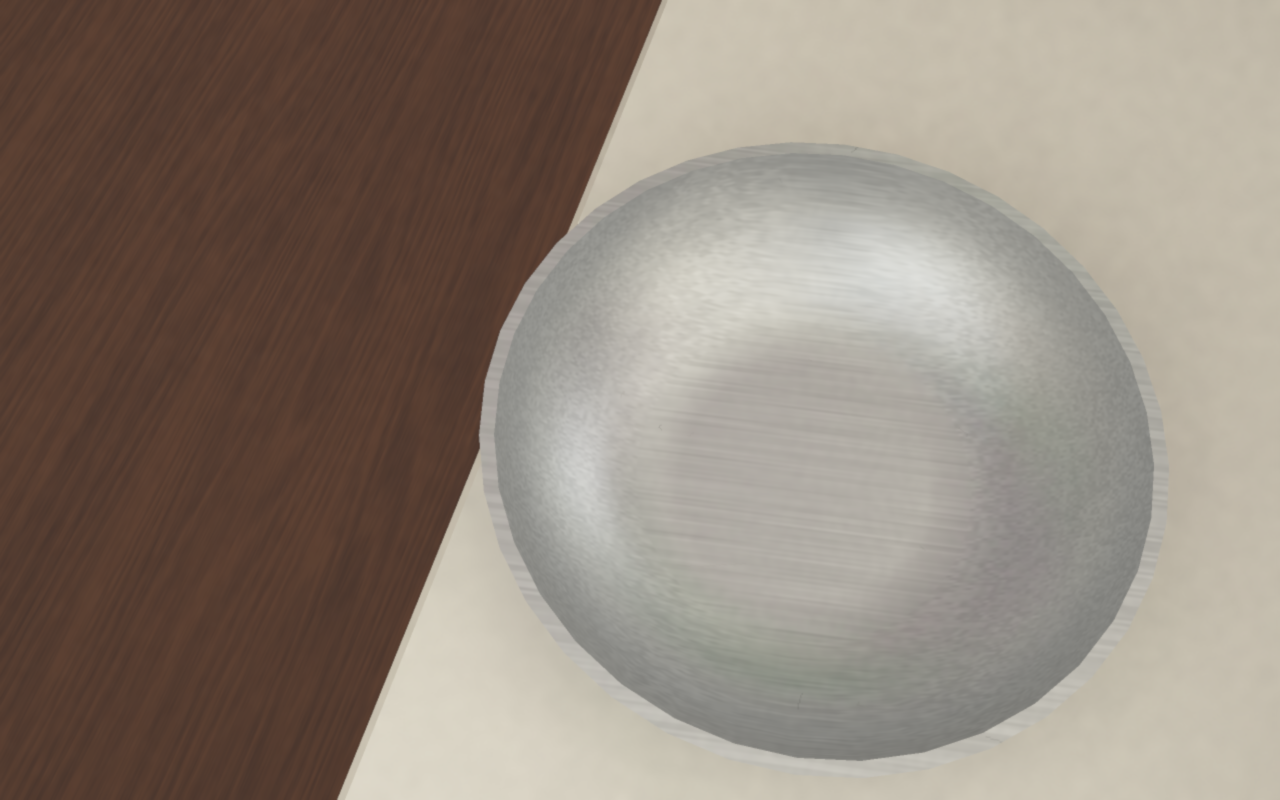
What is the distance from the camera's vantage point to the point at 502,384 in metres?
0.255

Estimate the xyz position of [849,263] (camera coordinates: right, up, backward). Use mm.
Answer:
(50, 32, -292)

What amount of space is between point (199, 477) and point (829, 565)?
828mm

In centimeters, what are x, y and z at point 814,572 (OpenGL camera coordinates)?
(3.8, -3.8, -26.9)

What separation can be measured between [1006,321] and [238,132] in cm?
99.7

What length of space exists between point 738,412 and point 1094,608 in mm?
87

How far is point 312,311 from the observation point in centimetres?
106.1

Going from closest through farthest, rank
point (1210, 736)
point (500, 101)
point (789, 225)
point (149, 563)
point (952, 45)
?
point (1210, 736)
point (789, 225)
point (952, 45)
point (149, 563)
point (500, 101)

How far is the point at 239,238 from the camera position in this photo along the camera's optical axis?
3.578ft

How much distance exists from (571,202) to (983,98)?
0.803 meters

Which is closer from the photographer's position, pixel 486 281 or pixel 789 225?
pixel 789 225

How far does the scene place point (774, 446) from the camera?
28.1 centimetres

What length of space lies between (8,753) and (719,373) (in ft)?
2.707

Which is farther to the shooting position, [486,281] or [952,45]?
[486,281]

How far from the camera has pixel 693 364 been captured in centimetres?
29.0

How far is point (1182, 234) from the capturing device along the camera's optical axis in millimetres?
311

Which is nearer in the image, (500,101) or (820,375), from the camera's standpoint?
(820,375)

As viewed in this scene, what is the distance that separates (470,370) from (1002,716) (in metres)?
0.840

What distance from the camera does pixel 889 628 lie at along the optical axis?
26.3cm

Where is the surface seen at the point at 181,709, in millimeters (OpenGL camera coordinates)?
(-341, -230, -919)

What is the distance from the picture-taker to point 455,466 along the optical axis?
3.288ft

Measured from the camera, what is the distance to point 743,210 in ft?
0.941

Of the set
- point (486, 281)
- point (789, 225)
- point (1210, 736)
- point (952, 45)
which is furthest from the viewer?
point (486, 281)
